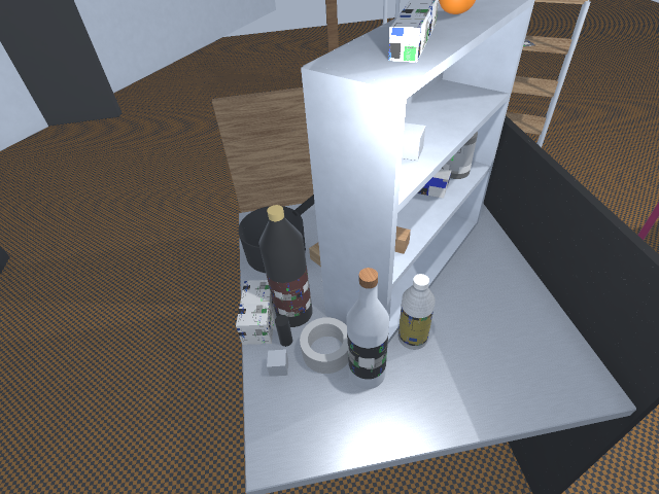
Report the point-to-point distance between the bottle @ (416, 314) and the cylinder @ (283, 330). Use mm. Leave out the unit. 280
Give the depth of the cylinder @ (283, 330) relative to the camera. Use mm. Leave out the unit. 870
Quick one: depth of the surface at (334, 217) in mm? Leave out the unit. 725
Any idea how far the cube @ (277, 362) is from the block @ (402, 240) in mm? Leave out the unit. 355
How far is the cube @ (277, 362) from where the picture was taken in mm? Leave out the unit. 839
